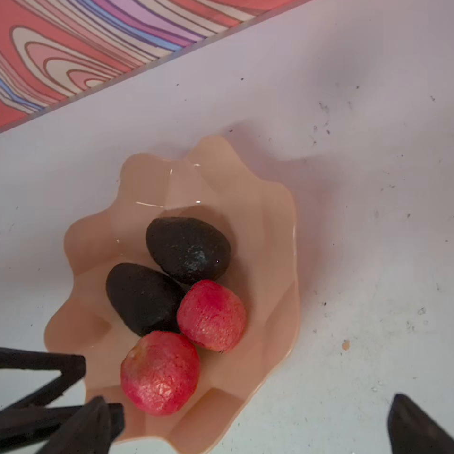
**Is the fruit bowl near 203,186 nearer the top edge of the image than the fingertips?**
yes

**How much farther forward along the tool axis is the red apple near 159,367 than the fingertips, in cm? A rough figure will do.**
10 cm

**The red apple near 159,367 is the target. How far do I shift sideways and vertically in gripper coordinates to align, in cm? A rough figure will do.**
6 cm left / 10 cm down

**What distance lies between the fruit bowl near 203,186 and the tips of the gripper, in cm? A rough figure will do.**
25 cm

